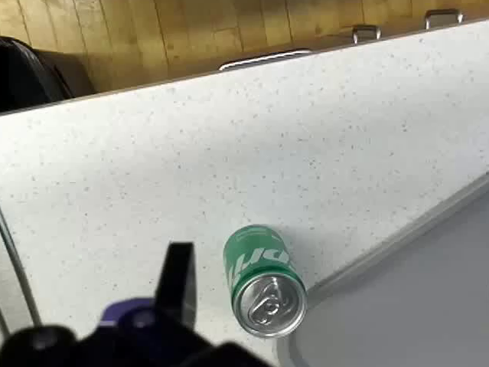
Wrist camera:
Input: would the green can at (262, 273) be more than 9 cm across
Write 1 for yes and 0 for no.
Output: 0
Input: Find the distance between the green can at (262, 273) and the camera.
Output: 0.419 m
